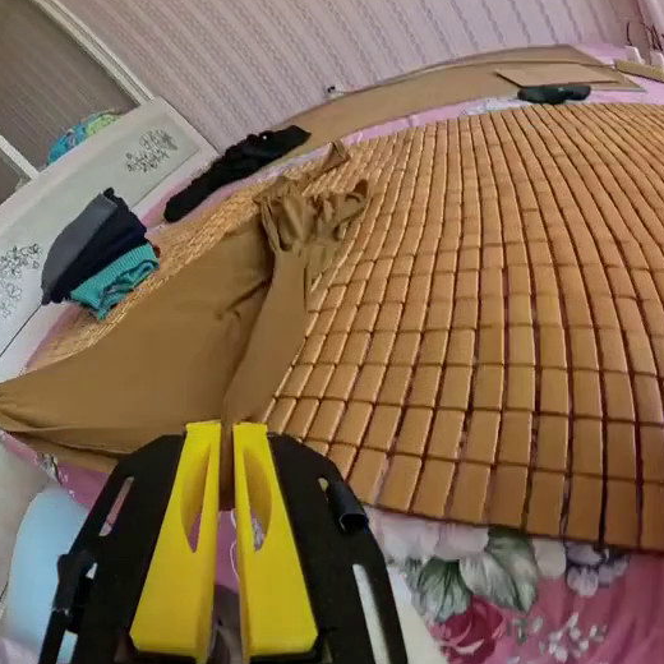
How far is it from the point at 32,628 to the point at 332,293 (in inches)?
23.46

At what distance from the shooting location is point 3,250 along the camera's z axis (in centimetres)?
99.2

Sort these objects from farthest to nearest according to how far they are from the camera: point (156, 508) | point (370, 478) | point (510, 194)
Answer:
1. point (510, 194)
2. point (370, 478)
3. point (156, 508)

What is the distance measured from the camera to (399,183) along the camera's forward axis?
565 millimetres

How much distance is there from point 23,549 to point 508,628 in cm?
62.1

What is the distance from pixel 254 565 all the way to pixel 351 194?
590mm

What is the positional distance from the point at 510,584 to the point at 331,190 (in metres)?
0.646

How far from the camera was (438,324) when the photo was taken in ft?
1.038

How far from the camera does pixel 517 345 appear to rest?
268mm

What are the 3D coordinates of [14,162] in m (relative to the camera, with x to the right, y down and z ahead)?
(-1.284, -0.865, 1.113)

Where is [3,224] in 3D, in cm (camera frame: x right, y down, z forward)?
(-121.6, -52.3, 100.5)

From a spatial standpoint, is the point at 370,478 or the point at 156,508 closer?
the point at 156,508

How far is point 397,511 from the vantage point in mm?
216

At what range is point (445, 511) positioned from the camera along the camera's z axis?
0.669ft

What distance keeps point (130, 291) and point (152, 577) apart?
3.015 feet

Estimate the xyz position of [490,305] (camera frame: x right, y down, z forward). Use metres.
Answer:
(0.137, -0.027, 0.308)

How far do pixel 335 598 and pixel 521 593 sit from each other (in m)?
0.171

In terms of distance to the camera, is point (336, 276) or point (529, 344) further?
point (336, 276)

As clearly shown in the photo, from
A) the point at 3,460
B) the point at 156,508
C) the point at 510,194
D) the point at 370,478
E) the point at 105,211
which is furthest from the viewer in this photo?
the point at 3,460

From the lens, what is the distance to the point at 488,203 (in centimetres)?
43.0

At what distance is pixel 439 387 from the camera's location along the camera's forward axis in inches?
10.70

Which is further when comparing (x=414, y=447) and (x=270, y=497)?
(x=414, y=447)

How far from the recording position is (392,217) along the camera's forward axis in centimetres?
48.8
